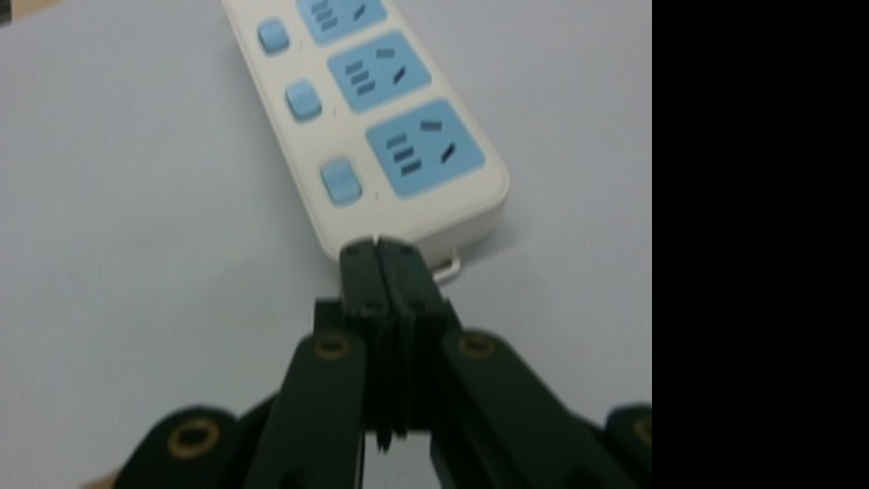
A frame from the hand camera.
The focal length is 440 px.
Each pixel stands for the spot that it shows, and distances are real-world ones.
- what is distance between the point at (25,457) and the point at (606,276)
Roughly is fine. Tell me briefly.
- About 230 millimeters, straight-line.
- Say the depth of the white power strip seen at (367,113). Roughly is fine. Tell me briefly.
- Around 172 millimeters.
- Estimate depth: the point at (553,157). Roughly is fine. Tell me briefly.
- 181 millimeters or so.
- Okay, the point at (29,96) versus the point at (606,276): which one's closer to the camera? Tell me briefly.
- Closer: the point at (606,276)
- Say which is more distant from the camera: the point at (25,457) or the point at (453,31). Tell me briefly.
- Looks like the point at (453,31).
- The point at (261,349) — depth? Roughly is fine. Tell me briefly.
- Estimated at 172 millimeters.
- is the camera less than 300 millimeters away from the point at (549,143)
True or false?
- True.
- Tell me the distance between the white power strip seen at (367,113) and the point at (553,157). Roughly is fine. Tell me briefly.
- Around 81 millimeters, point to point.
